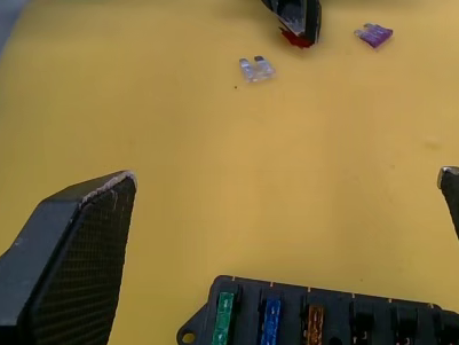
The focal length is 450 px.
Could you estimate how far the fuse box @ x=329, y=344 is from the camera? 0.156 m
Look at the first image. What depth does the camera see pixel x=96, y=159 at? 0.228 m
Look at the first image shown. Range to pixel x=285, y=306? 0.165 m
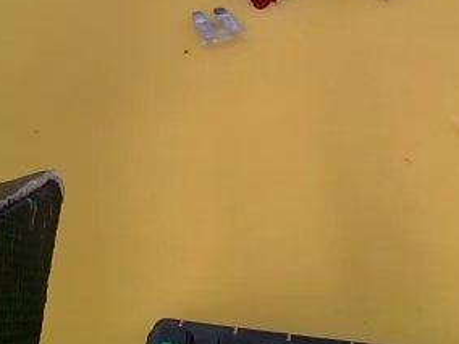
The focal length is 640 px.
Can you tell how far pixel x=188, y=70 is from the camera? 0.248 m
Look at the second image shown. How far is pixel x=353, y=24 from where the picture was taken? 0.268 m
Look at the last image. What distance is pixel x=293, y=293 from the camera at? 0.196 m
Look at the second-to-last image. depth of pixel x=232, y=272 0.194 m
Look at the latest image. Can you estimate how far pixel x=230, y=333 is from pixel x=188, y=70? 0.115 m
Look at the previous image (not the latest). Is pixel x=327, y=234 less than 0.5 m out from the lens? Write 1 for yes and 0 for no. 1
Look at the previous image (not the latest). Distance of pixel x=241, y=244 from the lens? 0.201 m
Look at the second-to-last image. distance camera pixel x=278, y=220 0.208 m
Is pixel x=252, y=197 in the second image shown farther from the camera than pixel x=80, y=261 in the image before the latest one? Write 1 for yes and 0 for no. 1
